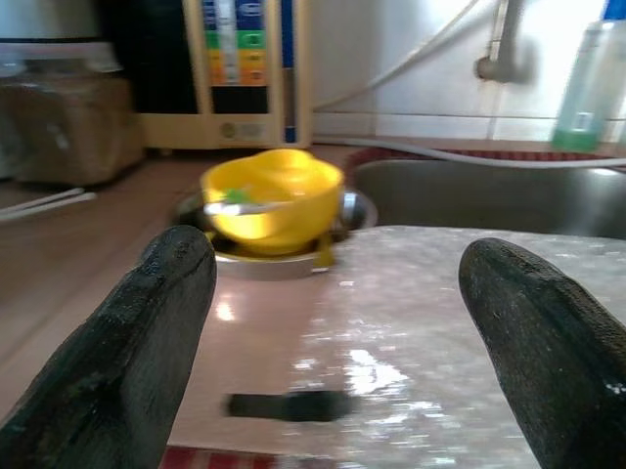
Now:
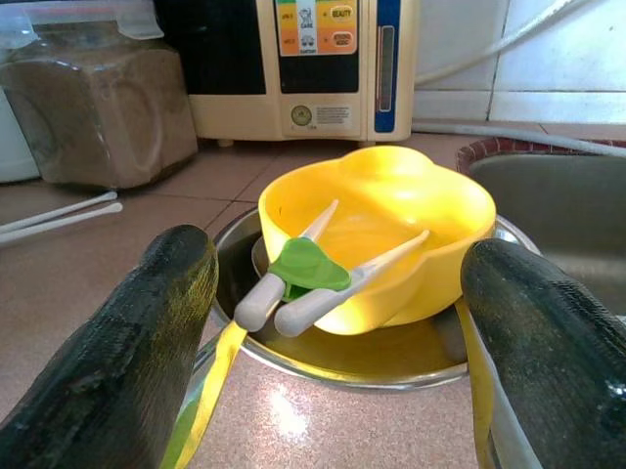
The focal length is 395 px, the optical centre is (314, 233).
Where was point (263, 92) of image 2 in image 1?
[197, 112]
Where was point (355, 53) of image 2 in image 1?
[267, 85]
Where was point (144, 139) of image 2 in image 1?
[105, 146]
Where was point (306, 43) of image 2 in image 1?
[230, 77]
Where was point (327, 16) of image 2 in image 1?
[245, 59]
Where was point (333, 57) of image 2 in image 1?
[250, 88]
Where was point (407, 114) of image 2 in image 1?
[307, 130]
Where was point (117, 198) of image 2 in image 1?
[85, 192]
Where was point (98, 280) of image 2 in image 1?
[84, 243]
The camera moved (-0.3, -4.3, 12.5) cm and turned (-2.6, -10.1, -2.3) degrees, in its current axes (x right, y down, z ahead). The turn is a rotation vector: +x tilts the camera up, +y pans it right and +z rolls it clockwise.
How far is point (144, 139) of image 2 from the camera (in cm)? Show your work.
Match in image 1: (105, 146)
Lens distortion: small
Without the rotation = (105, 146) rotated by (2.6, 10.1, 2.3) degrees = (189, 127)
Disparity in x = 189 - 144 = 45 px
Pixels from centre = 189 - 314 = -125 px
Depth = (focal length × move right - pixels from centre × move ahead) / disparity = (395 × (-0.3) - (-125) × 12.5) / 45 = (-118.5 - (-1562.5)) / 45 = 1444 / 45 = 32.1 cm
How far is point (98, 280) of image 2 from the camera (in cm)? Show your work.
Match in image 1: (84, 243)
Lens distortion: small
Without the rotation = (84, 243) rotated by (2.6, 10.1, 2.3) degrees = (169, 218)
Disparity in x = 169 - 98 = 71 px
Pixels from centre = 169 - 314 = -145 px
Depth = (focal length × move right - pixels from centre × move ahead) / disparity = (395 × (-0.3) - (-145) × 12.5) / 71 = (-118.5 - (-1812.5)) / 71 = 1694 / 71 = 23.9 cm
